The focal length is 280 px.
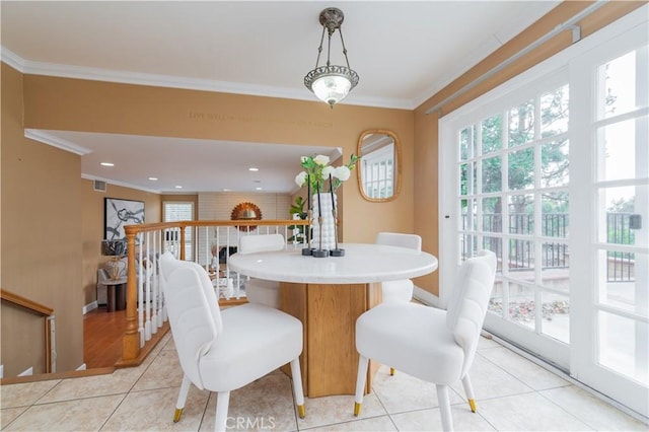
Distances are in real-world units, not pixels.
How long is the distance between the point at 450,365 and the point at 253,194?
8576mm

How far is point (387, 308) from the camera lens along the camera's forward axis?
1375mm

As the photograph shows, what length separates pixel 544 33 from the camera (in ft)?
5.86

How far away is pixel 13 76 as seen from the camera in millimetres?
2336

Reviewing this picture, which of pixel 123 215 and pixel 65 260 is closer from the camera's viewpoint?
pixel 65 260

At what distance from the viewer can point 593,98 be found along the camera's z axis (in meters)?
1.52

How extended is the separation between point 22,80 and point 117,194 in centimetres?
451

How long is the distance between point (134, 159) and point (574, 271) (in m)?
4.71

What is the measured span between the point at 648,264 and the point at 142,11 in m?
3.20

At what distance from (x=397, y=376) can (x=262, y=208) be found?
25.8ft

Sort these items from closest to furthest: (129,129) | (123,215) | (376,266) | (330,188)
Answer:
(376,266), (330,188), (129,129), (123,215)

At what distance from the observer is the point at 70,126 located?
2525 millimetres

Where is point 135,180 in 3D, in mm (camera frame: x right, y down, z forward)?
(-3985, -759, 5836)

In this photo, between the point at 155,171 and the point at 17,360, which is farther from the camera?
the point at 155,171

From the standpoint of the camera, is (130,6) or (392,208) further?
(392,208)

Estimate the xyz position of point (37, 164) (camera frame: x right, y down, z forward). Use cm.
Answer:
(-271, -48, 261)

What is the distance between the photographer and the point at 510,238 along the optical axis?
6.97 feet

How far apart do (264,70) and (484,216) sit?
237 cm

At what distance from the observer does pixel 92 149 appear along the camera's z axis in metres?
3.17

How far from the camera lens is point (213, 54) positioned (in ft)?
7.57

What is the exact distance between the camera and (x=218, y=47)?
7.23 ft

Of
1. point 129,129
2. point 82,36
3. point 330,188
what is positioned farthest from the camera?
point 129,129

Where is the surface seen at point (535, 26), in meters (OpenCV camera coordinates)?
(1.41, -1.26, 1.85)
